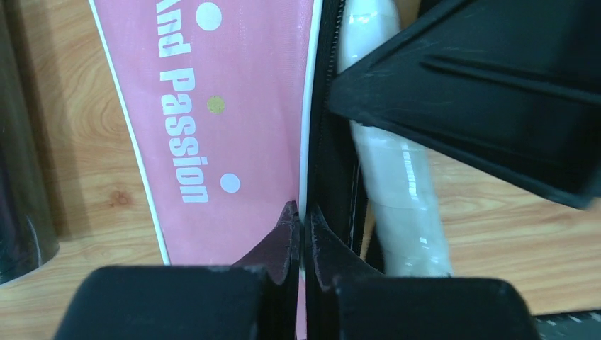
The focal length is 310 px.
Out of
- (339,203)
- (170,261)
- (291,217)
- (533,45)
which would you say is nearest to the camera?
(533,45)

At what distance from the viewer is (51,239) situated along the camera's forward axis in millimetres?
184

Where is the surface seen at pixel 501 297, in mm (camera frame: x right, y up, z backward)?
(21, -13, -32)

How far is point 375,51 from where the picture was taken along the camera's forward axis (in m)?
0.10

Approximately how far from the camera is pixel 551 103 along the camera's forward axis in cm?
7.5

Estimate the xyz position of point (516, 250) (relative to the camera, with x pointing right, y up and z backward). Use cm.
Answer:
(11.9, -4.4, -17.1)

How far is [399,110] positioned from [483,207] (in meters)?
0.10

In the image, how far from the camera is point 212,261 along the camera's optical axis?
18.9cm

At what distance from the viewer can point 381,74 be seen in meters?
0.10

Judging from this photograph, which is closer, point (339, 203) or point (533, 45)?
point (533, 45)

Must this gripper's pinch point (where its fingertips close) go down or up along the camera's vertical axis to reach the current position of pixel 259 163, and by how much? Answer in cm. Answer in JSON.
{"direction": "up", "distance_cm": 2.3}

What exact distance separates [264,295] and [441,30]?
8.5cm

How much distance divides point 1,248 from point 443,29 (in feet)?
0.73

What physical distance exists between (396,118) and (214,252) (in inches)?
5.51

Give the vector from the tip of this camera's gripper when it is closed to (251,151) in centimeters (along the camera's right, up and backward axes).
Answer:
(-2.9, 2.9, -1.8)

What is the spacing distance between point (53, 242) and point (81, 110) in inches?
3.28

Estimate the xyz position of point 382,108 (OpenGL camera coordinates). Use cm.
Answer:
(2.5, 2.1, -10.2)

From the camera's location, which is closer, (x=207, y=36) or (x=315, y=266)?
(x=315, y=266)

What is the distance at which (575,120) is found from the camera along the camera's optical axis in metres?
0.07

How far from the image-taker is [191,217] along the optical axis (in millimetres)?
186

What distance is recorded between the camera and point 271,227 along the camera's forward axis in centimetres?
17.5

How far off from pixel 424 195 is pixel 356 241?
0.162 feet

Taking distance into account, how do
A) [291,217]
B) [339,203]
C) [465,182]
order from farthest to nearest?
[465,182]
[339,203]
[291,217]

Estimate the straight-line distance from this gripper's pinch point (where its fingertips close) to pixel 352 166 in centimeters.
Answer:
3.2

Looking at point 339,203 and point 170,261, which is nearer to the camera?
point 339,203

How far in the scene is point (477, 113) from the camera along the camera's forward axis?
86mm

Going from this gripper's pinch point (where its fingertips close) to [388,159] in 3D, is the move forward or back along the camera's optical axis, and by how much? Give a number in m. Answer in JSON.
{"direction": "back", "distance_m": 0.037}
